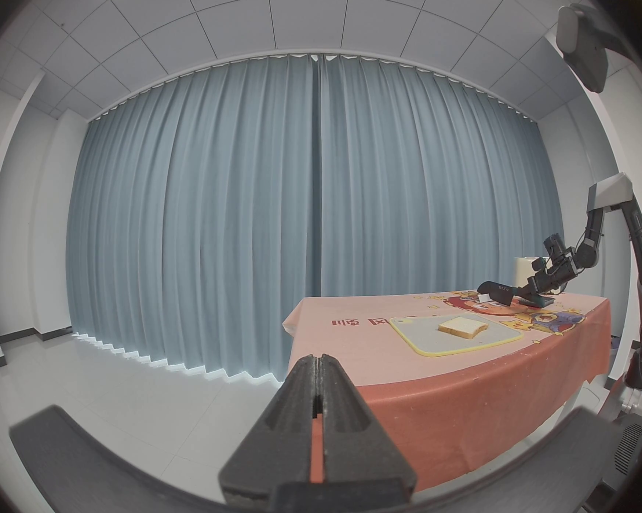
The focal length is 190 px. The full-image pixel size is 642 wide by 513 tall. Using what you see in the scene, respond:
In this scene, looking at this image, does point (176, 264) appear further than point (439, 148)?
No

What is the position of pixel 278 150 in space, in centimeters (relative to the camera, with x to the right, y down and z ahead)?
(-29.0, -75.7, 123.4)

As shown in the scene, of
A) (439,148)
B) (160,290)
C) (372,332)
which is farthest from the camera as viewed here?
(439,148)

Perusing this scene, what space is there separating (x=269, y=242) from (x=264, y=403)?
105.8 centimetres

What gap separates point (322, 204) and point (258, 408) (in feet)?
4.458

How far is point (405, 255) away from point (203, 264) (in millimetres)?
1445

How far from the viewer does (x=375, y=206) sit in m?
1.308

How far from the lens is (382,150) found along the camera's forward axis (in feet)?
4.311

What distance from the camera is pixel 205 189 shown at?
1.225 meters

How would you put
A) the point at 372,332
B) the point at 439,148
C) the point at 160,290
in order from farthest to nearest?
1. the point at 439,148
2. the point at 160,290
3. the point at 372,332

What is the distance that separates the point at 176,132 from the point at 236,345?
186.2 cm

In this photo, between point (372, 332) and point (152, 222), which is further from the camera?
point (152, 222)

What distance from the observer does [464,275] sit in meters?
1.346

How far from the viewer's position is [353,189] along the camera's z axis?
4.193 feet

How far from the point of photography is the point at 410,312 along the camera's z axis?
0.516 meters

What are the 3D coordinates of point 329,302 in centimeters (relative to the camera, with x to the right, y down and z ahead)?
(3.0, 16.5, 67.3)

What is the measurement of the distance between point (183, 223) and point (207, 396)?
124.5 cm

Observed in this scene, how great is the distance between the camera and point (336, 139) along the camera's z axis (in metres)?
1.291

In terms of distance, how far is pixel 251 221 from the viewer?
1.226m

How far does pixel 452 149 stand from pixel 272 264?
1759mm

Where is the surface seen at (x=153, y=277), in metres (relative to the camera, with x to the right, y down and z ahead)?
(-1.311, 0.161, 1.184)

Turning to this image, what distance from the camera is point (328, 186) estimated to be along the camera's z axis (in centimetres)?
124.6

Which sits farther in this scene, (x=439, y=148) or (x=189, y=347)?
(x=439, y=148)
